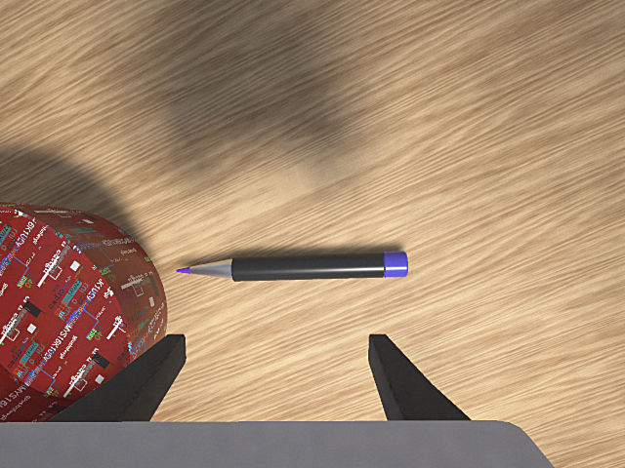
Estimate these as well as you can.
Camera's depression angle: 79 degrees
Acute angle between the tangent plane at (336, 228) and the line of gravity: 90 degrees
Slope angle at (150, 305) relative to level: 80 degrees
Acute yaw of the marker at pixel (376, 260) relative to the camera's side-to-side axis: 3 degrees
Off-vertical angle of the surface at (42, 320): 90 degrees
